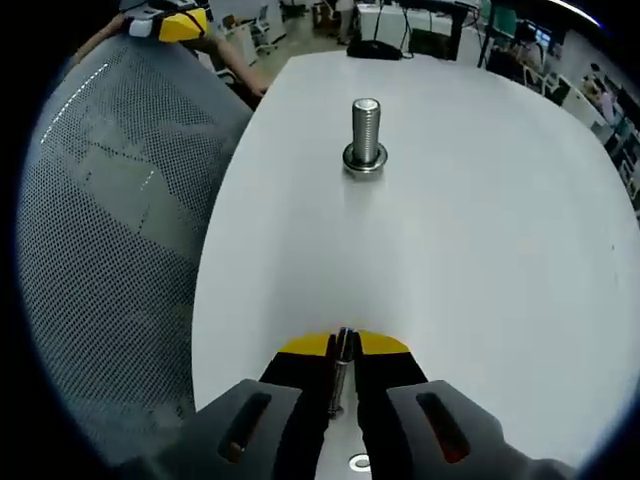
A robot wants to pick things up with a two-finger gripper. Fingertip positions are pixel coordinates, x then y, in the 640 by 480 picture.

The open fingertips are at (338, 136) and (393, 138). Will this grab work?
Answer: Yes

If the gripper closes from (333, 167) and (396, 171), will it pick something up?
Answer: No

